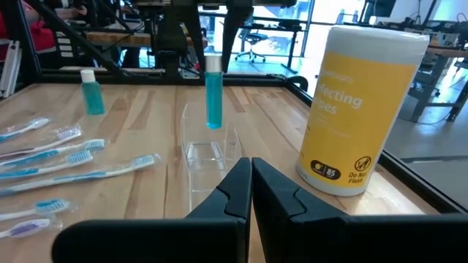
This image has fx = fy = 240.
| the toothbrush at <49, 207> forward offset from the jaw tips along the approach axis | 0.115 m |
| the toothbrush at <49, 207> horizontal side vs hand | left |
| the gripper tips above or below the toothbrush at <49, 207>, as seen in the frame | above |
